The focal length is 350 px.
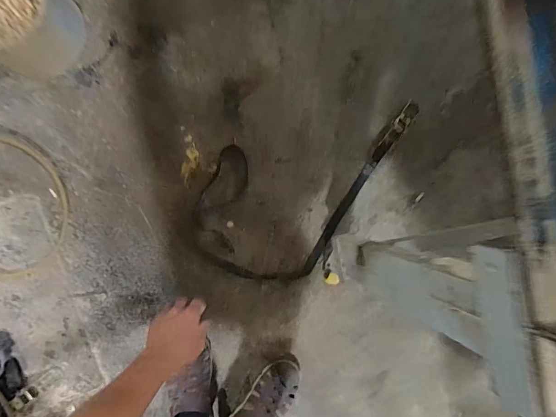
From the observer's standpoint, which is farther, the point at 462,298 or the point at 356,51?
the point at 356,51

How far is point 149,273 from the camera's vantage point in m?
0.901

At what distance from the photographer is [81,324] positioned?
892mm

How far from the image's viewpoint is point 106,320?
0.889 metres

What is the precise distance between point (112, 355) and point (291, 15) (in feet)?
3.195

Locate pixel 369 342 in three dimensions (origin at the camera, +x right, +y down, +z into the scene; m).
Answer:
(0.249, 0.365, 0.966)

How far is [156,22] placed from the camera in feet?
2.820

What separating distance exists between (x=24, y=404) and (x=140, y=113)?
0.770 meters

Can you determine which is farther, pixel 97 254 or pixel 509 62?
pixel 97 254

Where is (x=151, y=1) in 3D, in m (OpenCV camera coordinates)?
(-0.307, -0.505, 0.862)

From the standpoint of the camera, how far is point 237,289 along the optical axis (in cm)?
91.7

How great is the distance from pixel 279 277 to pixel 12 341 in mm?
673

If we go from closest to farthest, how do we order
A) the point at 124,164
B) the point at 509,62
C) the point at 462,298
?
the point at 509,62 → the point at 462,298 → the point at 124,164

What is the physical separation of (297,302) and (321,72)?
60.3 centimetres

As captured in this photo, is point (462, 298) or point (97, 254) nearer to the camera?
point (462, 298)

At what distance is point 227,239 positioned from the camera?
908mm

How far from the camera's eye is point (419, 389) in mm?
989

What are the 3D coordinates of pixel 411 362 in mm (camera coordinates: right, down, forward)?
(366, 421, 972)

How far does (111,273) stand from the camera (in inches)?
34.97

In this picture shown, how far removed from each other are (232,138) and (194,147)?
9.7 centimetres

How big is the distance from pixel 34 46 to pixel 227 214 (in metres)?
0.524

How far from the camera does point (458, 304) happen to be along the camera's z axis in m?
0.398

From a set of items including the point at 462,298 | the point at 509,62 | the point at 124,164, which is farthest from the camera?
the point at 124,164
